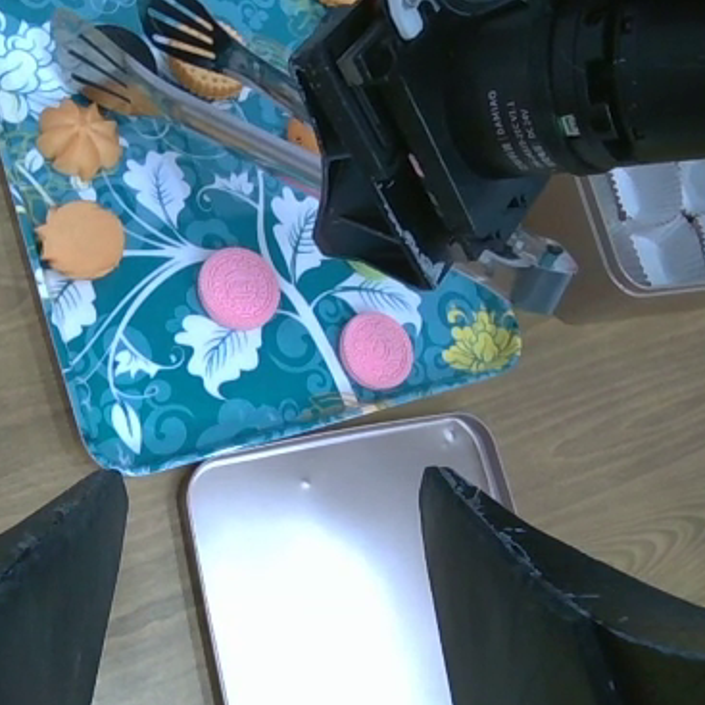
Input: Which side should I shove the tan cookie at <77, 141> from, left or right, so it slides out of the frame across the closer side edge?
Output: right
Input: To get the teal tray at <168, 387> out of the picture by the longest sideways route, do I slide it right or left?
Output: right
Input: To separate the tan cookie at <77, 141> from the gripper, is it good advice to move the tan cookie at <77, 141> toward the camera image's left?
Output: yes
